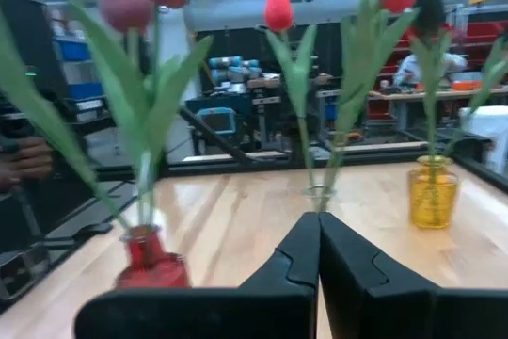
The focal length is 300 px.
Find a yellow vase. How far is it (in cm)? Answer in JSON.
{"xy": [434, 193], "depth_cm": 43.9}
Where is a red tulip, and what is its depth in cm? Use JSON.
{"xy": [279, 26], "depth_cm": 35.5}
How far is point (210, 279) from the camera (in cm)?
37.8
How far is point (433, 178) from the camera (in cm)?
44.1
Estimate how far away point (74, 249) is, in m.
0.471
